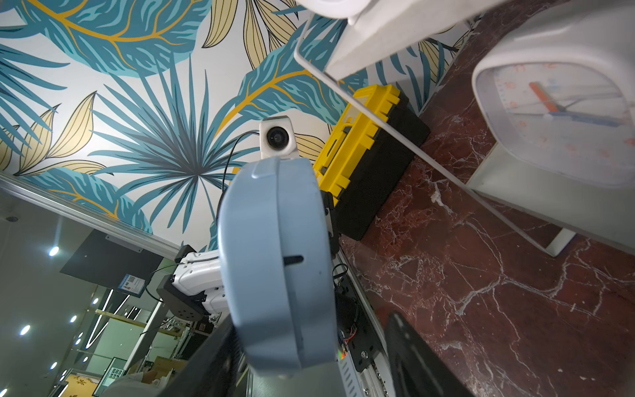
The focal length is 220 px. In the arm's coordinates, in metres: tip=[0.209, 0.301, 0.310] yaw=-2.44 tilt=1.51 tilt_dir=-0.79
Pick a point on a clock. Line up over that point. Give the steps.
Clock: at (274, 258)
Where the gripper would land: (313, 322)
Error right in the picture: about 0.022 m (measured in the arm's xy plane; from this camera angle, the point appears left of the landing spot)
Error up in the picture: about 0.000 m
Picture right, in the arm's axes = (cos(yaw), sin(yaw)) = (cos(-2.44), sin(-2.44)) = (-0.764, -0.645)
Picture up, in the arm's axes = (-sin(yaw), cos(yaw)) = (0.645, -0.764)
Move = error right * picture right + error up * picture up = 0.022 * (-0.764, -0.645) + 0.000 * (0.645, -0.764) = (-0.017, -0.014) m
Target = tip + move = (0.209, 0.301) + (-0.017, -0.014) = (0.192, 0.287) m
Length of the move = sqrt((-0.017)^2 + (-0.014)^2) = 0.022 m
Lined up before moving (within 0.02 m)? 0.022 >= 0.02, so no
